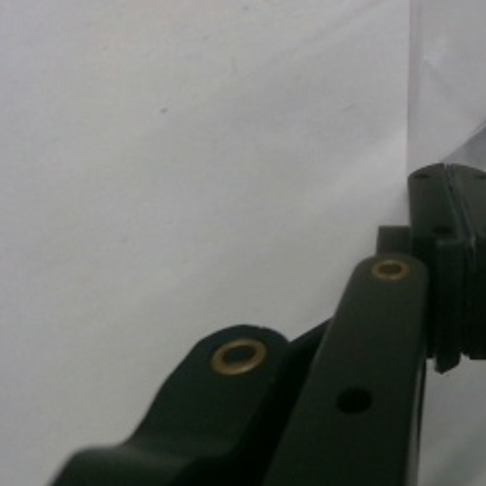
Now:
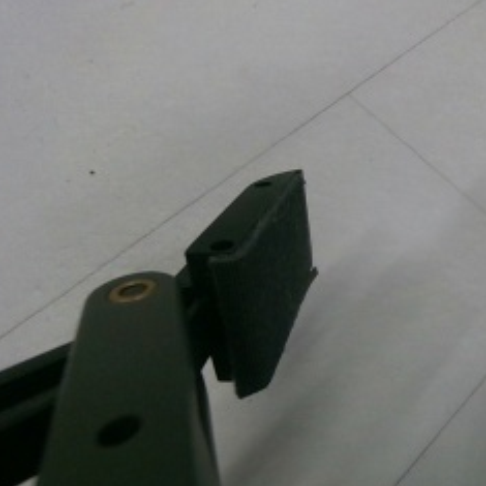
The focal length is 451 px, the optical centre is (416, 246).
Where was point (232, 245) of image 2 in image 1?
on the gripper
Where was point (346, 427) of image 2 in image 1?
out of view
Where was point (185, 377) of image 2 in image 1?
on the gripper
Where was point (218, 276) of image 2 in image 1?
on the gripper
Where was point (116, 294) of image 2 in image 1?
on the gripper
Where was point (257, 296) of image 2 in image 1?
on the gripper
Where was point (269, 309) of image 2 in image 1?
on the gripper
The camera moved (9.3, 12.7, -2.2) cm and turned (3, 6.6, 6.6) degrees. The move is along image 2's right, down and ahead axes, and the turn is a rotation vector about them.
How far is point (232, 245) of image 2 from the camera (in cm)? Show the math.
Match in image 1: it moves with the camera, so can't triangulate
Depth ≈ 7.7 cm
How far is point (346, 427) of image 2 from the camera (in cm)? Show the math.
Match in image 1: out of view, so can't triangulate
Depth ≈ 11.0 cm
